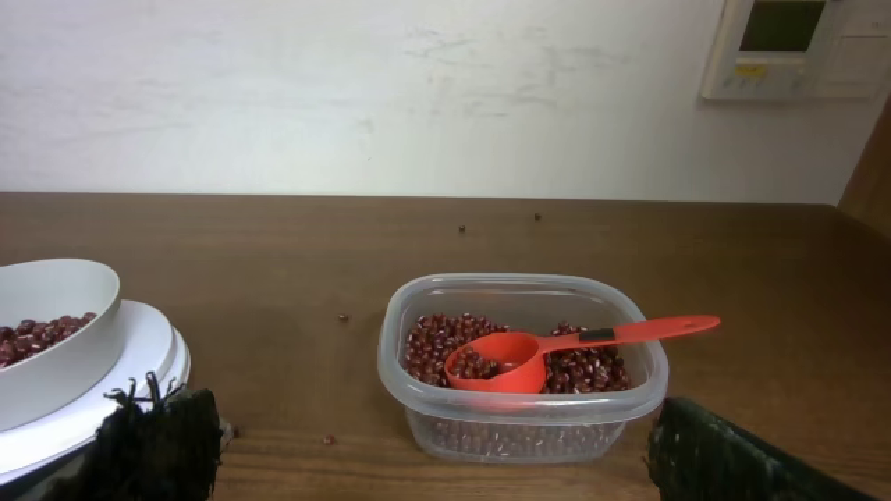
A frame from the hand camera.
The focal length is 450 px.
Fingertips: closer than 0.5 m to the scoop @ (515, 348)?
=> yes
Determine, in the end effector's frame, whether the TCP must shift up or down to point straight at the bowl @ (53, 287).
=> In the gripper's frame, pointing straight at the bowl @ (53, 287) requires the gripper to move down.
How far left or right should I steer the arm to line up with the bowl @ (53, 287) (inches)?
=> Looks like 10.4 in to the left.
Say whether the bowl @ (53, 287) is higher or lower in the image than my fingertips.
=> In the image, the bowl @ (53, 287) appears higher than the fingertips.
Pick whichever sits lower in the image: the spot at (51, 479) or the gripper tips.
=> The spot at (51, 479) is lower in the image.
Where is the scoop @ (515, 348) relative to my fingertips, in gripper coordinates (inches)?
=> It's 1.8 in to the right, 4.0 in down and 6.2 in forward in the gripper's frame.
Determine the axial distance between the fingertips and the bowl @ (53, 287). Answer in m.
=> 0.191 m along the approach axis.
